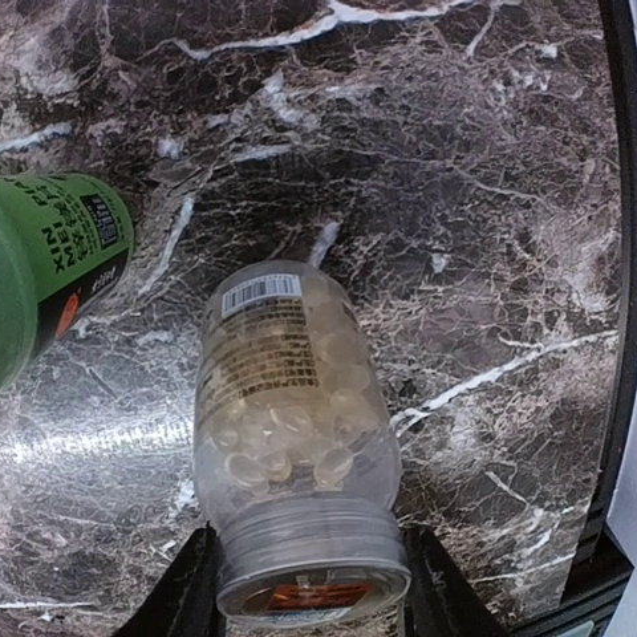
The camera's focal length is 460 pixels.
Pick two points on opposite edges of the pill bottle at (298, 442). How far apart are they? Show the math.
Physical size ≈ 4.6 cm
Opposite edges: (195, 450), (395, 436)
Size in pixels = √((395 − 195)² + (450 − 436)²) = 200 px
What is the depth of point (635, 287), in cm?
21.4
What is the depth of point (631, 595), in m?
0.277
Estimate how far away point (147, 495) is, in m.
0.192
